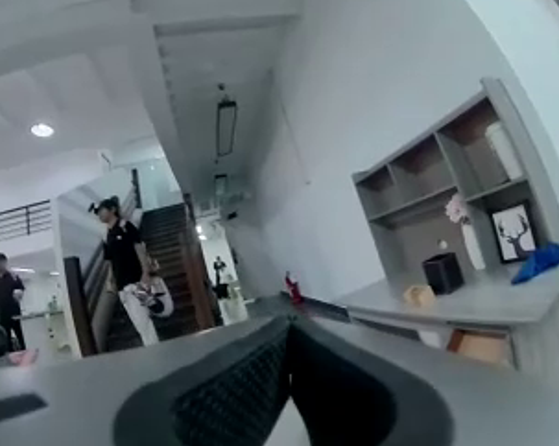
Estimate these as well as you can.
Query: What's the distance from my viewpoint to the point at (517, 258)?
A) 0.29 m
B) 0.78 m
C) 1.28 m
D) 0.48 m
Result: B)
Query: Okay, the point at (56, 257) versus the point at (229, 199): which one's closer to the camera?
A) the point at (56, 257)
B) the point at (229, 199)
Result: A)
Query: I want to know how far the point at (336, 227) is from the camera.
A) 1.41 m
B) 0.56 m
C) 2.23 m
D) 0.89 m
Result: C)
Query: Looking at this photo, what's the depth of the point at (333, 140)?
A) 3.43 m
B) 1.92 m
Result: B)
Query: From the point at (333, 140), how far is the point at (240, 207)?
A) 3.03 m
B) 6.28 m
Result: A)
